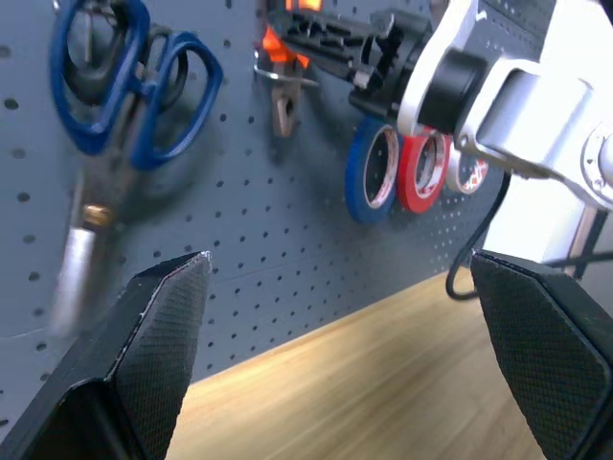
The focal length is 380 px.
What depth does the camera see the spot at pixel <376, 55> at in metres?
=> 0.218 m
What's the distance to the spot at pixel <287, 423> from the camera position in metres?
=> 0.325 m
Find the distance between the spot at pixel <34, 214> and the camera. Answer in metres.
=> 0.208 m
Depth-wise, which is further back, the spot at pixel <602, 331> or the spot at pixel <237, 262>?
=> the spot at pixel <237, 262>
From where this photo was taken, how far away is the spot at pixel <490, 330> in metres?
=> 0.096 m
